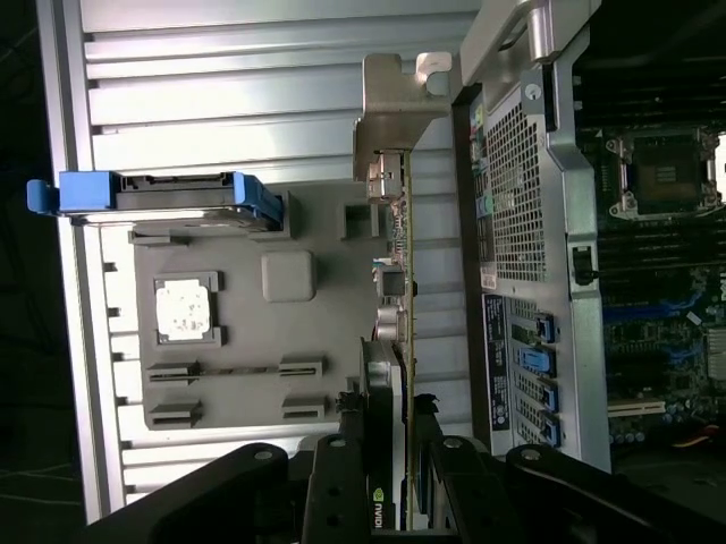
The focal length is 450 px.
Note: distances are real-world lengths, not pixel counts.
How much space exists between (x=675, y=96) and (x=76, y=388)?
0.578 metres

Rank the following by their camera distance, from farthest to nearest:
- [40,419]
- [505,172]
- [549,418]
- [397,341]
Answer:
[40,419] → [505,172] → [549,418] → [397,341]

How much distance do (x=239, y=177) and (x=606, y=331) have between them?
330mm

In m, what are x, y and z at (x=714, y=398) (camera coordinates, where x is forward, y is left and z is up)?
(0.389, -0.310, -0.106)

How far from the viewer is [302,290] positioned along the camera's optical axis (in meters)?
0.249

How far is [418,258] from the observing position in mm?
396

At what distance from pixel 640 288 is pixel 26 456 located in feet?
5.042

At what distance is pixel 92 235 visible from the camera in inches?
15.30

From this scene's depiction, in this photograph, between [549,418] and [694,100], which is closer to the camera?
[549,418]

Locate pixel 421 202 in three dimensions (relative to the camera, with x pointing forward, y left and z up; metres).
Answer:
(0.394, -0.052, 0.066)

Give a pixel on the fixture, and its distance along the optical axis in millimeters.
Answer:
[244,397], 390 millimeters

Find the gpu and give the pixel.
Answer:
[397, 283]

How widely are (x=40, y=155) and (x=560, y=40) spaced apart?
137.2 centimetres

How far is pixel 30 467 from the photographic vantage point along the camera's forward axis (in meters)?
1.239

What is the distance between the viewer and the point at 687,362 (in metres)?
0.386

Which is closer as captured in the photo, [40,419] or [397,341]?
[397,341]

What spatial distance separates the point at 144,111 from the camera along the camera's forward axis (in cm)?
38.8

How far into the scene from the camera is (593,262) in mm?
230

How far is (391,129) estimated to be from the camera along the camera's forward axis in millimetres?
132
